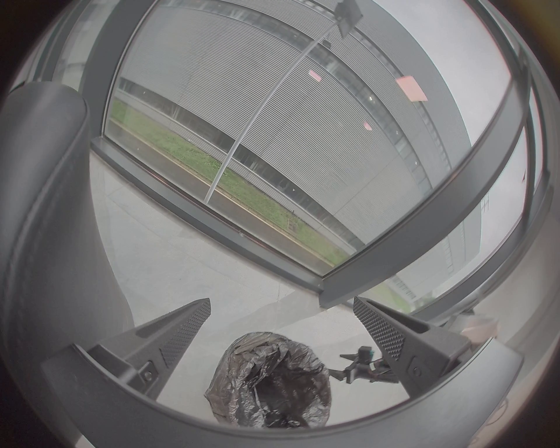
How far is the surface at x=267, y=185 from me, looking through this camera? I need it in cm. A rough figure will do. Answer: 54
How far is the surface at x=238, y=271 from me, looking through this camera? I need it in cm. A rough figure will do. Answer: 57
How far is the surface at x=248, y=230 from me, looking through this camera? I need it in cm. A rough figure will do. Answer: 66
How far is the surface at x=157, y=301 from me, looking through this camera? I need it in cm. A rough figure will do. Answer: 32
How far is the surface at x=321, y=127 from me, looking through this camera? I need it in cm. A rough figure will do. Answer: 42
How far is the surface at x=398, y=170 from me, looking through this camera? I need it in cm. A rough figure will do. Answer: 46
